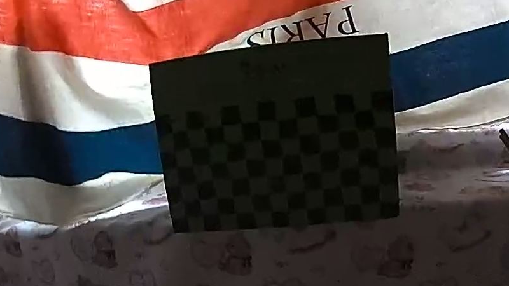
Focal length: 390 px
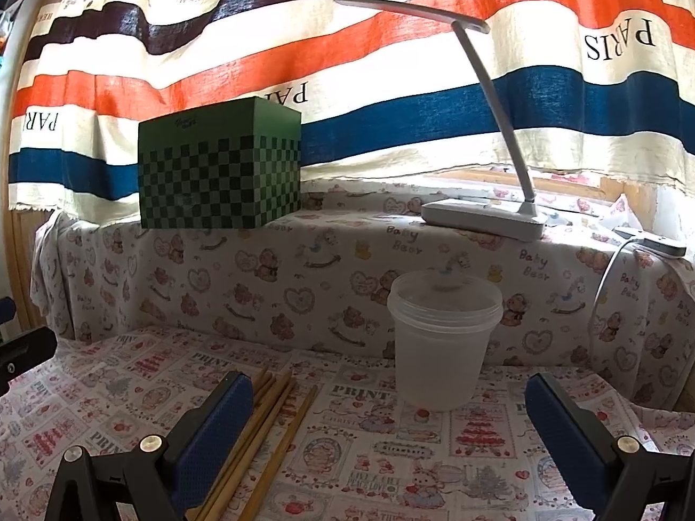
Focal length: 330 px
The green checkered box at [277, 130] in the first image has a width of 17.3cm.
